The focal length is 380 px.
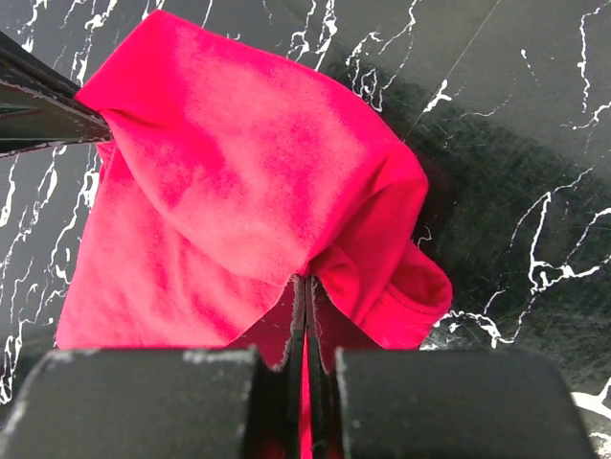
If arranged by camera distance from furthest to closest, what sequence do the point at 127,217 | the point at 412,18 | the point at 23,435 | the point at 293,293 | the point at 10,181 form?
the point at 10,181
the point at 127,217
the point at 412,18
the point at 293,293
the point at 23,435

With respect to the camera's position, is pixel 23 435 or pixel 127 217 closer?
pixel 23 435

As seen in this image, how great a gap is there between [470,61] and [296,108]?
79 mm

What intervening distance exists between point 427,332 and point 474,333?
0.071 feet

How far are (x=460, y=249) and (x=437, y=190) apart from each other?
0.095ft

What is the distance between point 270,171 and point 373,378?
0.139 meters

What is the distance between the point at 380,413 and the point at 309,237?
0.373 feet

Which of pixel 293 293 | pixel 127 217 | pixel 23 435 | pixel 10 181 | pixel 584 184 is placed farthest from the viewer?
pixel 10 181

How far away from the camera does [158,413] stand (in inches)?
1.20

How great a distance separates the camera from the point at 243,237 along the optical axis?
6.38 inches

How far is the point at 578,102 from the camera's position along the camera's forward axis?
14.4 cm

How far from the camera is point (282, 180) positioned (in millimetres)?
159

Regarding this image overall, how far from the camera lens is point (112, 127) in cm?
20.6

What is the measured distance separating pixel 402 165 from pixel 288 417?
112 millimetres

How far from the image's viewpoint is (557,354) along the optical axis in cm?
15.0

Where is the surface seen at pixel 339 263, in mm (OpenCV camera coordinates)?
(13, 14, 148)

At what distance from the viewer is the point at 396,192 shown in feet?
0.493

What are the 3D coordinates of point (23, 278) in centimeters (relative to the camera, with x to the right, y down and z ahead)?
(-27.1, 4.7, 35.8)

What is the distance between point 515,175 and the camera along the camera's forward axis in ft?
0.511

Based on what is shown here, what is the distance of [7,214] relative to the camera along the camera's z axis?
0.369 m

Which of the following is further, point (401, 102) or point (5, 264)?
point (5, 264)

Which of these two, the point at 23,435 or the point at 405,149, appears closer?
the point at 23,435

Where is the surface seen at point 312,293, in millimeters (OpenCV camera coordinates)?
(2, 21, 120)
